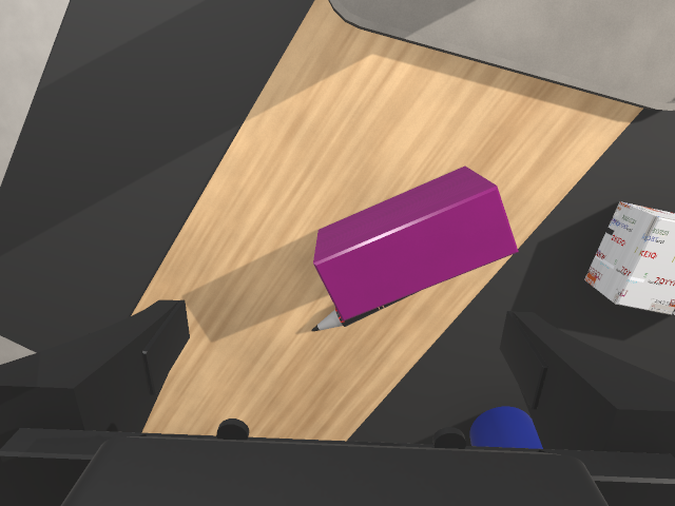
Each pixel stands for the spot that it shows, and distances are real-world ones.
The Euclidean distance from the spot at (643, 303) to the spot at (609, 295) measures 1.9 cm.
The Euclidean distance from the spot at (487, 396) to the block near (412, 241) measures 18.8 cm.
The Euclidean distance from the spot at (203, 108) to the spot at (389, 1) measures 12.9 cm.
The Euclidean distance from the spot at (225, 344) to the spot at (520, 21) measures 29.3 cm.
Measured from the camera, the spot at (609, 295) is 28.4 cm away.
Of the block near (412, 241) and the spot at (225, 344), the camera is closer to the block near (412, 241).
